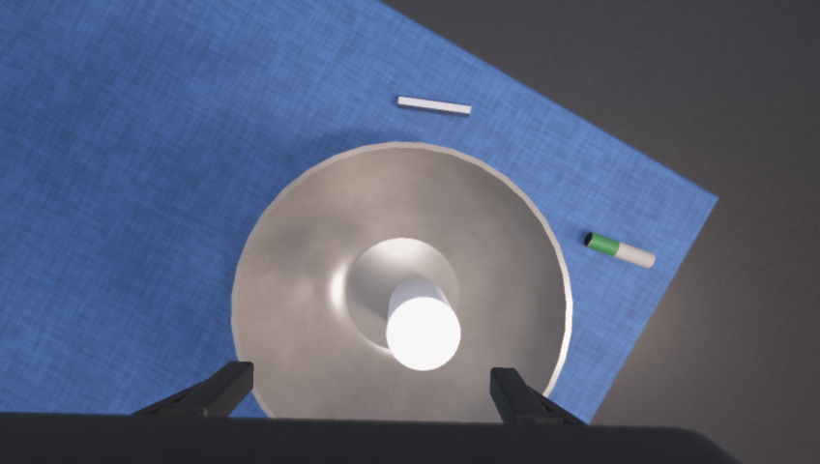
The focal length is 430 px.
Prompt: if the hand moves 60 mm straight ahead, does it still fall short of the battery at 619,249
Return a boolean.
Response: True

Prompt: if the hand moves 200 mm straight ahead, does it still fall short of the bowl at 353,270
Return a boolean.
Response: False

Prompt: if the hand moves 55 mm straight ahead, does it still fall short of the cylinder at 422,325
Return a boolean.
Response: True

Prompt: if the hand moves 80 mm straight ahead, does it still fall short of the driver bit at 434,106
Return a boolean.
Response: True

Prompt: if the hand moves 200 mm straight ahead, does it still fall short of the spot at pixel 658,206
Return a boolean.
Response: False

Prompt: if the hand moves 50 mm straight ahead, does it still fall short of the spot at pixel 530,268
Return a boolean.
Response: True

